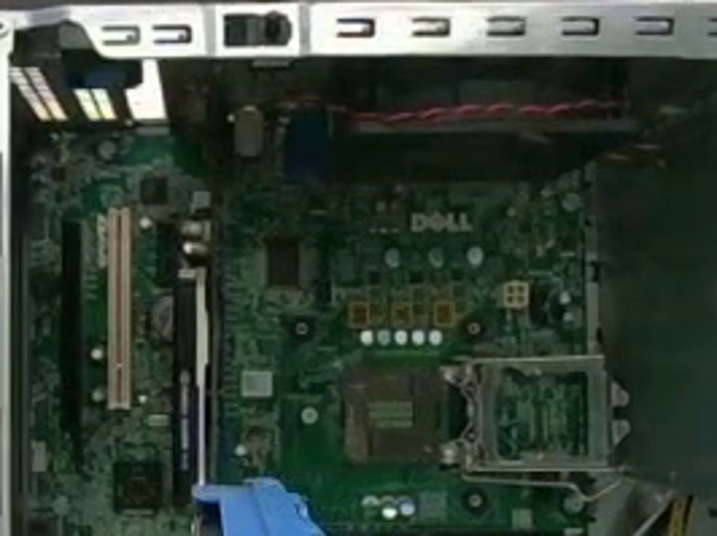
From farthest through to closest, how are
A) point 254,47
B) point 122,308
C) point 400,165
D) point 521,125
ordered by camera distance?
1. point 122,308
2. point 400,165
3. point 521,125
4. point 254,47

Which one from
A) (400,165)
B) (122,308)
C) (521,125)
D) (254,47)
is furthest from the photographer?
(122,308)

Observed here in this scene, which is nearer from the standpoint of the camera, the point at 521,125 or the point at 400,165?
the point at 521,125

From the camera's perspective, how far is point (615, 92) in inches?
13.63

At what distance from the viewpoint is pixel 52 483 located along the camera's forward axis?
444 millimetres

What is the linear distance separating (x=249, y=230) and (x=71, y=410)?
0.359 feet

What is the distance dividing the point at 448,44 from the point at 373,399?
18.8cm

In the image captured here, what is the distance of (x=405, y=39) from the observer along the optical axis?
12.61 inches

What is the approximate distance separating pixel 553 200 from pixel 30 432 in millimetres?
248

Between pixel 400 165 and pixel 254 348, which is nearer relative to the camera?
pixel 400 165

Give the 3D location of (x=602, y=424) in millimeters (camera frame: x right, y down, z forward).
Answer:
(100, 66, 460)

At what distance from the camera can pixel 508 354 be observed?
0.475 metres

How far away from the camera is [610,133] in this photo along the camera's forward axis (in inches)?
13.79

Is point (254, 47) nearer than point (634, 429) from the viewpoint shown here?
Yes

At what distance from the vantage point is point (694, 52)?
0.335 meters

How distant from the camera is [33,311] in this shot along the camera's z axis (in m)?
0.450

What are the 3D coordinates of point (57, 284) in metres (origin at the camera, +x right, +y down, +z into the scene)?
(-0.130, 0.007, 0.452)

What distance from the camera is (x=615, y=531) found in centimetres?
48.3

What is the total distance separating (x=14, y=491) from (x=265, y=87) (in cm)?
15.9

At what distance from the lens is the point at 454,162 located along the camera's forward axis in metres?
0.383

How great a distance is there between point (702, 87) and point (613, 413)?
0.474 feet

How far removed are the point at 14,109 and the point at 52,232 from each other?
136mm

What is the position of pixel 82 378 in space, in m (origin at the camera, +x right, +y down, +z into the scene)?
(-0.118, 0.047, 0.447)
